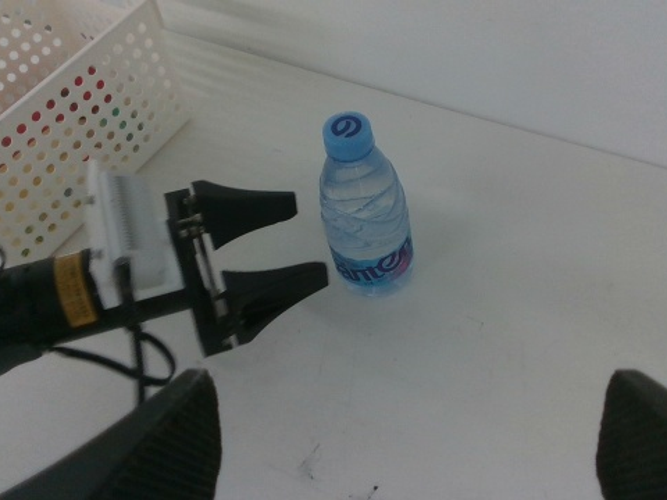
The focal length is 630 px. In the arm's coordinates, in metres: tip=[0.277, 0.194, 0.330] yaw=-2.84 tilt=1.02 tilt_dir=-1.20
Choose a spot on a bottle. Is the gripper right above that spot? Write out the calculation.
Bottle: at (364, 209)
Where the gripper would land: below the picture
Gap right in the picture ≈ -0.037 m
Gap up in the picture ≈ 0.240 m
Picture right, in the arm's axes = (cos(yaw), sin(yaw)) = (cos(-2.84), sin(-2.84)) = (-0.955, -0.297)
Picture up, in the arm's axes = (-sin(yaw), cos(yaw)) = (0.297, -0.955)
Move = gap right · picture right + gap up · picture up = -0.037 · (-0.955, -0.297) + 0.240 · (0.297, -0.955) = (0.107, -0.218) m
Target = tip + move = (0.277, 0.194) + (0.107, -0.218) = (0.384, -0.024) m
Distance to move = √(0.107² + (-0.218)²) = 0.243 m
Lined up (within 0.02 m)? 0.243 ≥ 0.02, so no
